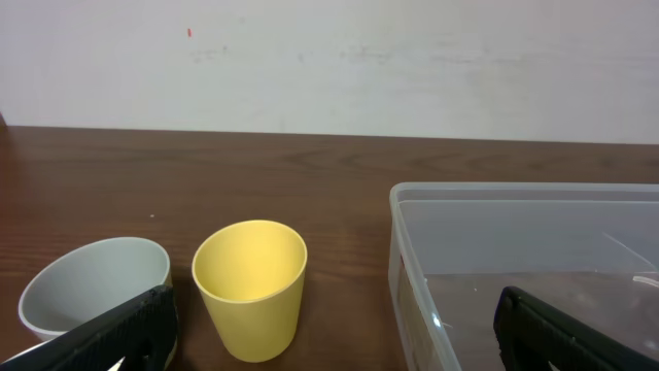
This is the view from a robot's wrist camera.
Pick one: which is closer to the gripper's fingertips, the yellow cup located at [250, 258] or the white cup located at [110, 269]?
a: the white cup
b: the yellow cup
b
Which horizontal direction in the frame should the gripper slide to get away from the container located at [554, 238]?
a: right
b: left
b
